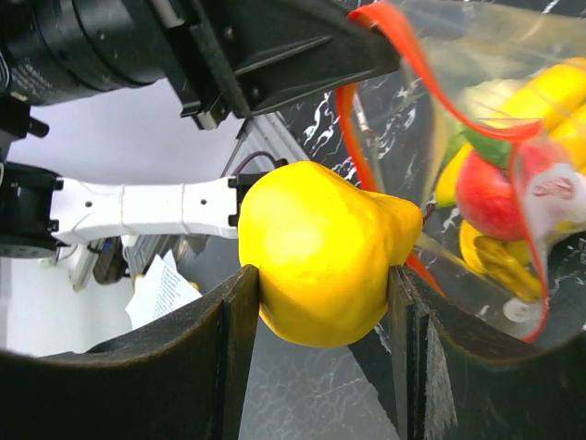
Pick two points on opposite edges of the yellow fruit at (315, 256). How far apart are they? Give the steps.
Real span ~ 6.1 cm
Opposite edges: (282, 338), (347, 180)
Span in pixels = sqrt((347 - 282)**2 + (338 - 180)**2) = 171 px
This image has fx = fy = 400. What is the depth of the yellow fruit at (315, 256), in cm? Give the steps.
Distance from the camera = focal length * real span / span in pixels = 400 * 6.1 / 171 = 14.3 cm
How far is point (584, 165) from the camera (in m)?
0.284
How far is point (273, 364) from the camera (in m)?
0.621
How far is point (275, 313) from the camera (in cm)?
13.9
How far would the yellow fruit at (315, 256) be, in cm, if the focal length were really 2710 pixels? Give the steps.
Distance from the camera = focal length * real span / span in pixels = 2710 * 6.1 / 171 = 96.7 cm
